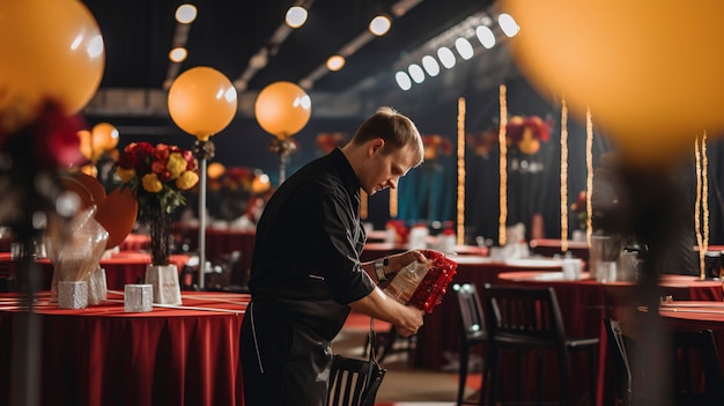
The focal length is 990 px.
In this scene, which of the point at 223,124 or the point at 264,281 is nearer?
the point at 264,281

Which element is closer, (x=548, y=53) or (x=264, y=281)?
(x=548, y=53)

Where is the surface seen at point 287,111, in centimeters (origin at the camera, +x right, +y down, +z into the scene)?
(-49, -60, 650)

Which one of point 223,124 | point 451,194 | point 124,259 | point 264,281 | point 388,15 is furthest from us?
point 451,194

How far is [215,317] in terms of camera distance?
3.38m

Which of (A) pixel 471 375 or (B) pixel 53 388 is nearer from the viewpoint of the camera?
(B) pixel 53 388

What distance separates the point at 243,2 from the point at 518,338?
8.37 metres

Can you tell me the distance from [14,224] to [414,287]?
1.40 metres

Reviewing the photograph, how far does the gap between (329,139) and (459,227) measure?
234cm

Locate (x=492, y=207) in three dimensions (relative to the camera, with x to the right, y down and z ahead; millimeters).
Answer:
(1986, 71, 15039)

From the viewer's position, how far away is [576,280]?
18.6 ft

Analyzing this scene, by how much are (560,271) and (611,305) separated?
4.79 ft

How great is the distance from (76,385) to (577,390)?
3.22 m

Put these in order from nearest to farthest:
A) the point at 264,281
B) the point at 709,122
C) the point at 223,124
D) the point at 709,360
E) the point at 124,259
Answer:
the point at 709,122, the point at 264,281, the point at 709,360, the point at 223,124, the point at 124,259

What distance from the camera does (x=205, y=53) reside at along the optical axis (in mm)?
14984

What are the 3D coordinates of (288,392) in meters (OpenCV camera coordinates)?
(-0.19, 0.49, 2.56)

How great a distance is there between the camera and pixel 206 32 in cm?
1420

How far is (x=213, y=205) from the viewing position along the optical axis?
1017 inches

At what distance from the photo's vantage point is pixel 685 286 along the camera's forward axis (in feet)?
16.5

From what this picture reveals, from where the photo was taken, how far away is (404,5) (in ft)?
34.2

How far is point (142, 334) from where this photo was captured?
3.26 metres

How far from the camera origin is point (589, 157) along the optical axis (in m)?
10.4

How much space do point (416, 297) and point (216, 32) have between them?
11856 mm
